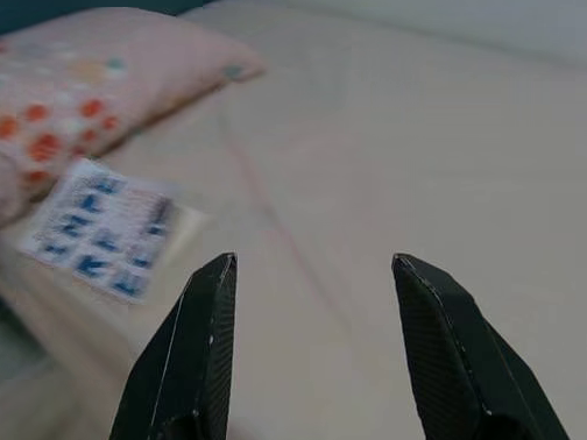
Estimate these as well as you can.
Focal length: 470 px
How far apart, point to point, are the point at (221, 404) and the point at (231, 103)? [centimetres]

78.1 cm

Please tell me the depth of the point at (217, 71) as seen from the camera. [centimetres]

84.8 cm

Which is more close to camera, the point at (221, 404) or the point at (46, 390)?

the point at (221, 404)

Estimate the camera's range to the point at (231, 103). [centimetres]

82.4 cm

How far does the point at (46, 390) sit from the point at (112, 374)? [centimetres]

49.7 cm

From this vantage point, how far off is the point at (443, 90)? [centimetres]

82.3 cm

